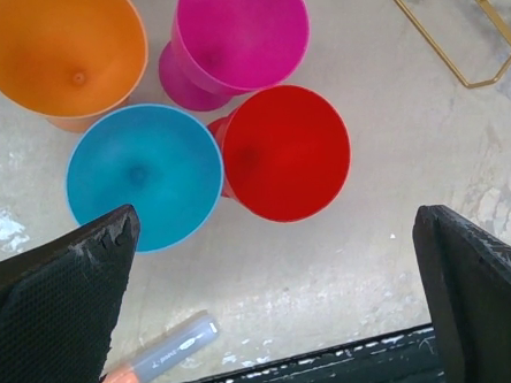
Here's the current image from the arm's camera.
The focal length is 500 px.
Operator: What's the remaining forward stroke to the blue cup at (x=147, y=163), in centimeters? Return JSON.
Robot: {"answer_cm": 14.8}
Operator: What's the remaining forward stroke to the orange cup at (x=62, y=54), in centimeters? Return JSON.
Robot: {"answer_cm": 19.1}
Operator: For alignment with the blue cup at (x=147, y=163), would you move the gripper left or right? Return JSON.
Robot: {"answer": "left"}
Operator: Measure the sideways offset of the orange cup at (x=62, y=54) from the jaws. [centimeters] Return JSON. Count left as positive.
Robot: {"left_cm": 16.7}
